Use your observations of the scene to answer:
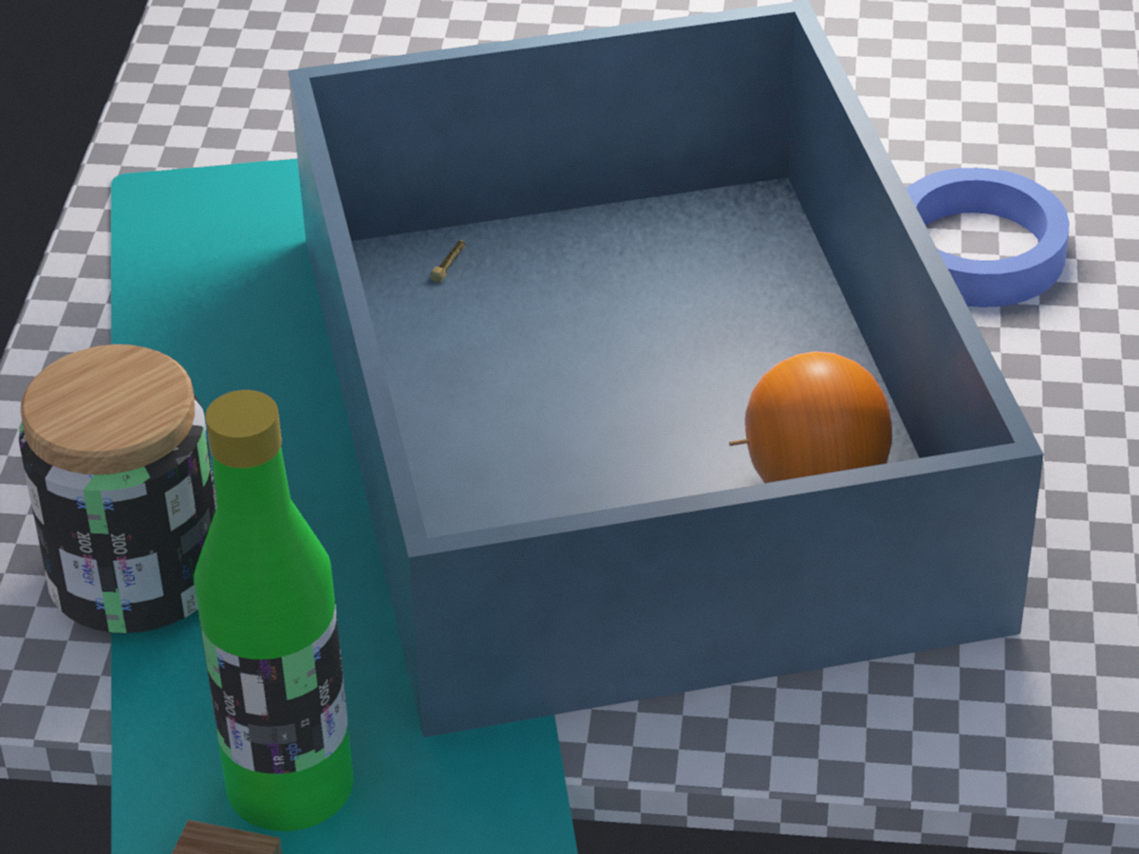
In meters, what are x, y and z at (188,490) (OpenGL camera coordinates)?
(-0.184, -0.030, -1.324)

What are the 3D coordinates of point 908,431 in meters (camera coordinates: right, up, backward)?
(0.181, -0.002, -1.462)

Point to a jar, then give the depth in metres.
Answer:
(118, 486), 1.296 metres

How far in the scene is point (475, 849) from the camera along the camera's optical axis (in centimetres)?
125.9

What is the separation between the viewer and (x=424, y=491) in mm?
1438

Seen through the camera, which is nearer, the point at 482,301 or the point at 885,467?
the point at 885,467

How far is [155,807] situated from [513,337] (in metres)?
0.375

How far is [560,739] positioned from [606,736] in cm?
2.2

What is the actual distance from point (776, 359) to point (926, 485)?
0.831 feet

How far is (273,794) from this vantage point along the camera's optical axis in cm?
125.3

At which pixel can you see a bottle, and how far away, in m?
[270,631], 1.183 m

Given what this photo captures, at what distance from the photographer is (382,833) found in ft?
4.159

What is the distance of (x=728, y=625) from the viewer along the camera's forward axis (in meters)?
1.307

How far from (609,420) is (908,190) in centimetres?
25.1

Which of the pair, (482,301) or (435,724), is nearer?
(435,724)

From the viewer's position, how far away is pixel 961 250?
159.0cm

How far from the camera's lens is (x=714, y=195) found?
1.626 metres

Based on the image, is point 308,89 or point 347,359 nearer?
point 347,359

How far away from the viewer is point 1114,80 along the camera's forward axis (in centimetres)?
171.7
